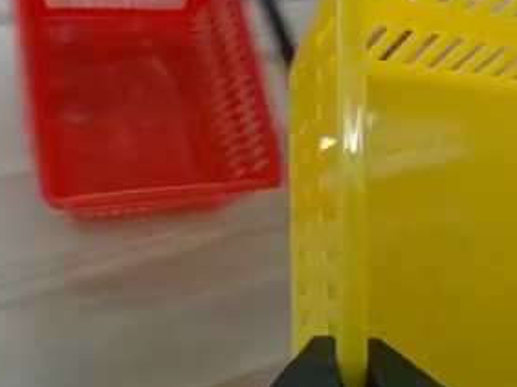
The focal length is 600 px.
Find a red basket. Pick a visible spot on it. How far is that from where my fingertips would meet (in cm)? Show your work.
Where the fingertips would meet: pixel (358, 368), depth: about 11.0 cm
Red basket: pixel (154, 136), depth: about 33.6 cm
Forward = object depth - fingertip depth = 33.6 - 11.0 = 22.6 cm
Right of the fingertips: about -9.4 cm
Down from the fingertips: about -9.1 cm
Distance = sqrt(forward^2 + right^2 + down^2) = sqrt(22.6^2 + (-9.4)^2 + (-9.1)^2) = 26.1 cm
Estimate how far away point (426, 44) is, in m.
0.17
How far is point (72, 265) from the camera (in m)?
0.30
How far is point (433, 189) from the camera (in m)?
0.18
